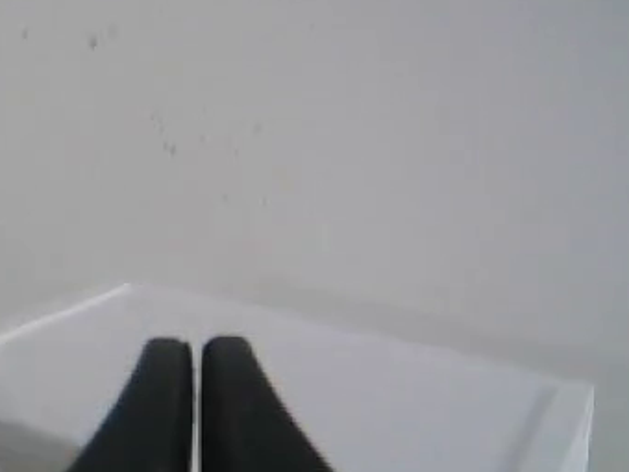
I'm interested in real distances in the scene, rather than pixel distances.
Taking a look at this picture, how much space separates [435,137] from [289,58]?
14.3cm

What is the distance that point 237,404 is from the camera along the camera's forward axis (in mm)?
98

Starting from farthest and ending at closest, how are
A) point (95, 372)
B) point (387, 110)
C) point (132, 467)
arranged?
1. point (387, 110)
2. point (95, 372)
3. point (132, 467)

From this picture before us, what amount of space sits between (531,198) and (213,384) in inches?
24.48

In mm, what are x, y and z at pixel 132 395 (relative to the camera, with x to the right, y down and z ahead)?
(-20, 17, 99)

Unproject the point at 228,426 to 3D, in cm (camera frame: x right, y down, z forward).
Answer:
(-0.9, 1.9, 9.4)

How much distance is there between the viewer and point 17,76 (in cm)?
90.6

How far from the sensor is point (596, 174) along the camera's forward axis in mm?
677

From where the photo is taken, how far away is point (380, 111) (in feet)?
2.419

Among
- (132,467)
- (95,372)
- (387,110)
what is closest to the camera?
(132,467)

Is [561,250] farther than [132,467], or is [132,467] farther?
[561,250]

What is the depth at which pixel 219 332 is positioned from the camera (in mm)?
631

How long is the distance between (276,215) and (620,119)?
286 millimetres

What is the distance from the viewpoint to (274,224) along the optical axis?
31.45 inches

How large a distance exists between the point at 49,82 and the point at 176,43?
16.2 cm

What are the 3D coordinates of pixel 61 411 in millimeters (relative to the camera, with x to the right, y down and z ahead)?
(-131, 92, 474)

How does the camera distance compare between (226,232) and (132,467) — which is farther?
(226,232)

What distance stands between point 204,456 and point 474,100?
631 millimetres

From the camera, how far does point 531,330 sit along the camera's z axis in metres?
0.718

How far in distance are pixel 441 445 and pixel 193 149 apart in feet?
1.342

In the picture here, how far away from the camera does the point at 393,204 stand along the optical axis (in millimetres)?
746

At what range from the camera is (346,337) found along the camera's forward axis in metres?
0.663

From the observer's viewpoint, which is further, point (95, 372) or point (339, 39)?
point (339, 39)
